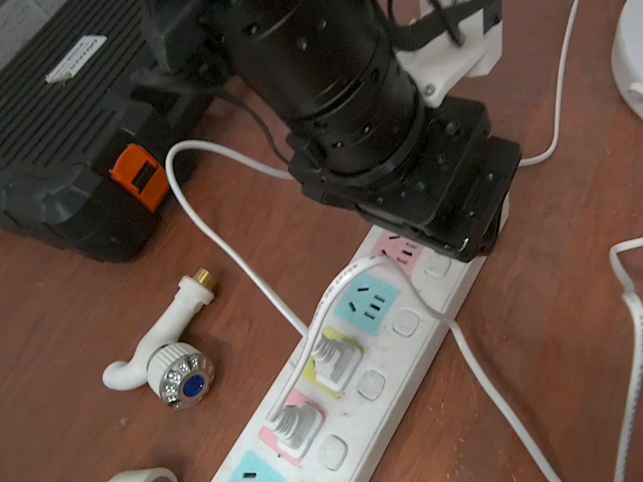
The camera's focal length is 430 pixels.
Q1. What's the 3D distance the spot at x=235, y=221 to the spot at x=164, y=125?
(A) 1.3 inches (B) 2.4 inches (C) 4.4 inches
A1. C

Q2. What's the 3D distance the spot at x=579, y=290 to the spot at x=289, y=393?
(A) 3.3 inches (B) 5.0 inches (C) 7.5 inches (D) 11.4 inches
A2. C

Q3. What's the 3D distance the spot at x=482, y=56 to the spot at x=115, y=96?
(A) 25.2 inches (B) 14.1 inches
A3. B

Q4. Tell me the distance from the viewpoint to the spot at x=115, y=96.
(A) 18.3 inches (B) 12.7 inches
A4. A

Q5. Compare the spot at x=164, y=125 with the spot at x=614, y=61: which one is closer to the camera?
(A) the spot at x=164, y=125 (B) the spot at x=614, y=61
A5. B

